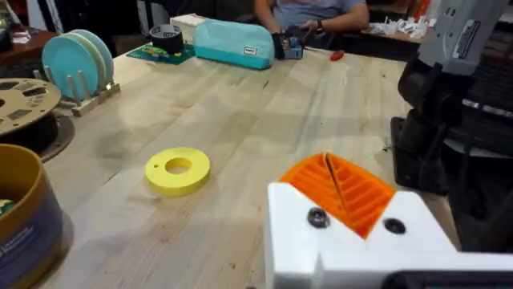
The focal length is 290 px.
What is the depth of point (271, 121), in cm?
55.5
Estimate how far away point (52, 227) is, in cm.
28.2
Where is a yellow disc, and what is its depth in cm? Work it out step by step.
Position in the image: (171, 183)
Edge pixels: (145, 172), (208, 172)
Apparent size = 208 - 145 = 63 px
Physical size ≈ 8.6 cm
Depth = focal length * physical size / apparent size = 290 * 8.6 / 63 = 39.6 cm
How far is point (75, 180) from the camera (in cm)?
40.2
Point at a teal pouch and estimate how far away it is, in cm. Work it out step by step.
Position in the image: (236, 43)
Edge pixels: (194, 34), (273, 50)
Apparent size = sqrt((273 - 194)^2 + (50 - 34)^2) = 81 px
Physical size ≈ 22.5 cm
Depth = focal length * physical size / apparent size = 290 * 22.5 / 81 = 80.6 cm
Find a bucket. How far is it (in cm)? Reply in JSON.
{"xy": [30, 223], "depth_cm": 24.9}
